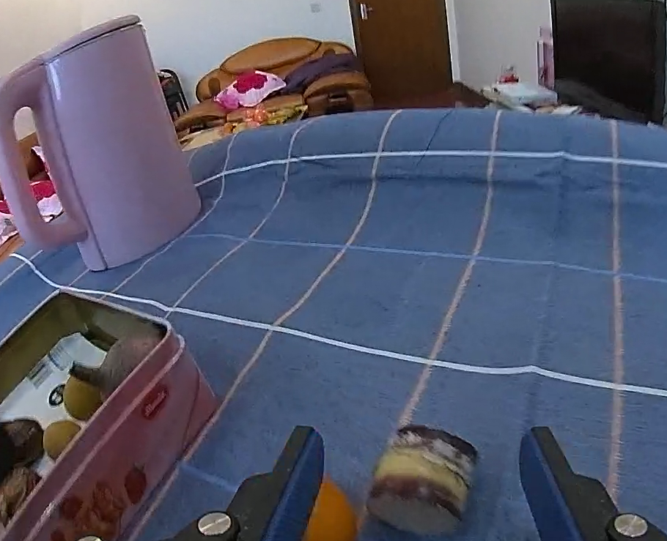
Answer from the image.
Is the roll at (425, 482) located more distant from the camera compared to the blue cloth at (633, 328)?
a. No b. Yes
a
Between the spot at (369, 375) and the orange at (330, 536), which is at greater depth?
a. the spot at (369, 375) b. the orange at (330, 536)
a
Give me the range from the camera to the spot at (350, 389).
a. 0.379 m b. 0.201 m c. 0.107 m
b
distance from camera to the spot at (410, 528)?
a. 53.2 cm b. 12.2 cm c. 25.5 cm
b
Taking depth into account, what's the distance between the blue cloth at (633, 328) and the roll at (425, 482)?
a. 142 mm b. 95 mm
a
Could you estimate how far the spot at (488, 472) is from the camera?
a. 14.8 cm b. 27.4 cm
a
